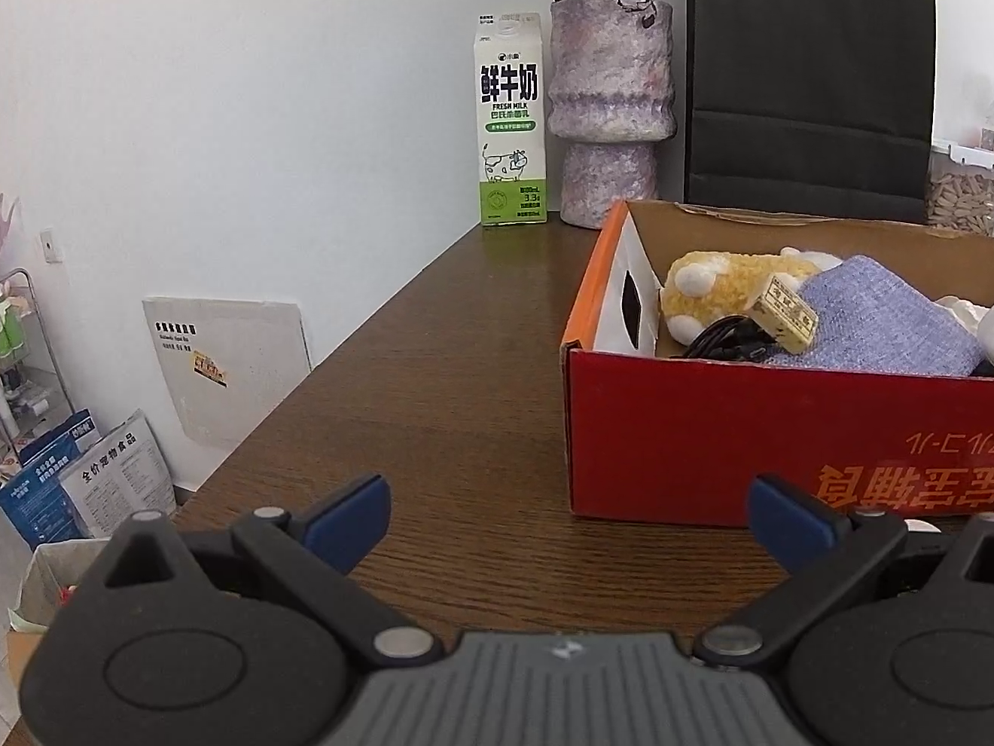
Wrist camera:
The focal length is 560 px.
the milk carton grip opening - 70 millimeters
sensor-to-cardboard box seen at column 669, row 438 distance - 179 millimeters
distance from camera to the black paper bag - 458 millimeters
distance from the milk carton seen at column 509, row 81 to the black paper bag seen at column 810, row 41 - 309 millimeters
